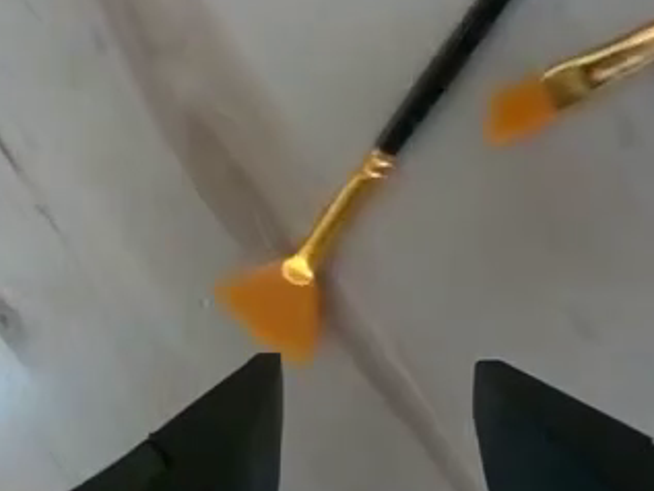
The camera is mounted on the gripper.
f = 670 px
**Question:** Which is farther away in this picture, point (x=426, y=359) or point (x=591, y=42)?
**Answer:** Point (x=426, y=359)

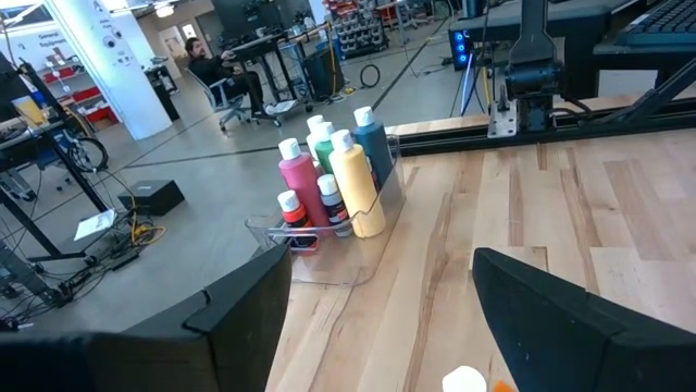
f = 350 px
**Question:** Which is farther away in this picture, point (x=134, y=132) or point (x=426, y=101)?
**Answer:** Point (x=134, y=132)

